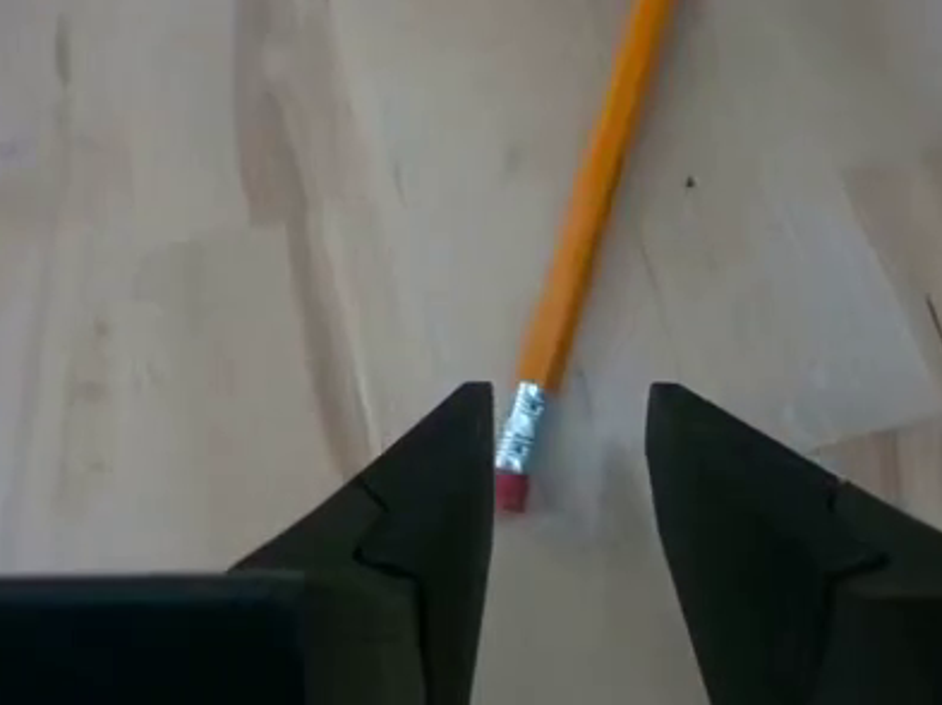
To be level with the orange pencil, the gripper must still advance 2.9 cm.
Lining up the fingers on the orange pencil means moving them 0.1 cm left and 0.4 cm up.
